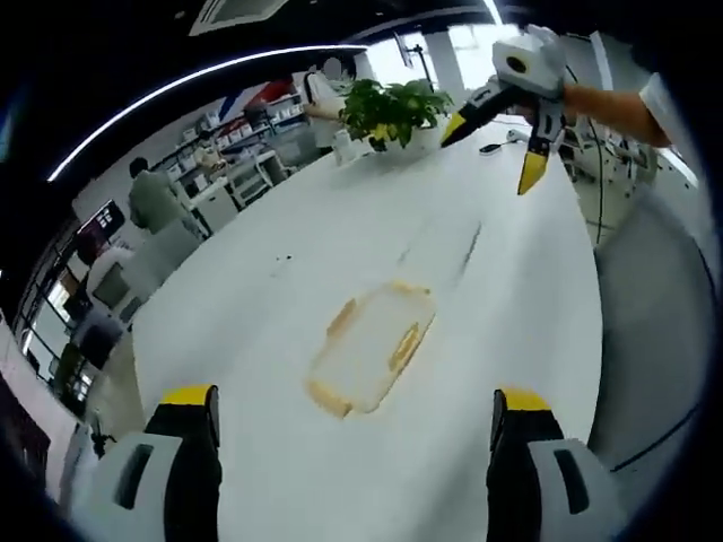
The z-distance from the camera to the white table at column 282, row 293 is 42 cm.
Point column 517, row 303 has a depth from the camera of 26 cm.
The picture puts the potted green plant at column 392, row 111 at a depth of 61 cm.
From point column 260, row 106 to the potted green plant at column 392, row 111 it is 502 cm.
Point column 260, row 106 sits 381 cm from the camera.
Of point column 394, row 264 and point column 428, row 325, the camera is farther from point column 394, row 264.
